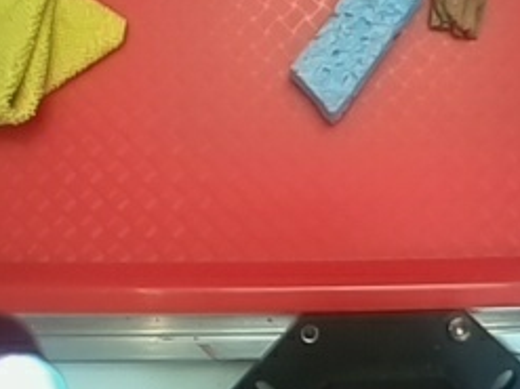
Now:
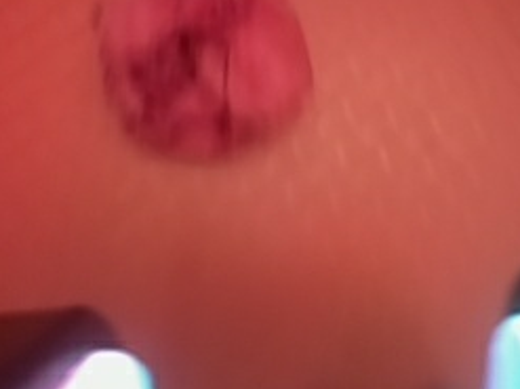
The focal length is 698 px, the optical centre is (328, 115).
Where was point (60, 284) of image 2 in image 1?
out of view
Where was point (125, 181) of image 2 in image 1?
out of view
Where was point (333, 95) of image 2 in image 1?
out of view
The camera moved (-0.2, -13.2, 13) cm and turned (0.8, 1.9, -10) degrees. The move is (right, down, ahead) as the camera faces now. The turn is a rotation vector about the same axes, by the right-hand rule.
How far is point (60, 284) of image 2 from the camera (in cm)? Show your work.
Same point in image 1: out of view, so can't triangulate
Depth ≈ 17.6 cm
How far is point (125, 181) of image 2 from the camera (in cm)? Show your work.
Same point in image 1: out of view, so can't triangulate
Depth ≈ 18.0 cm
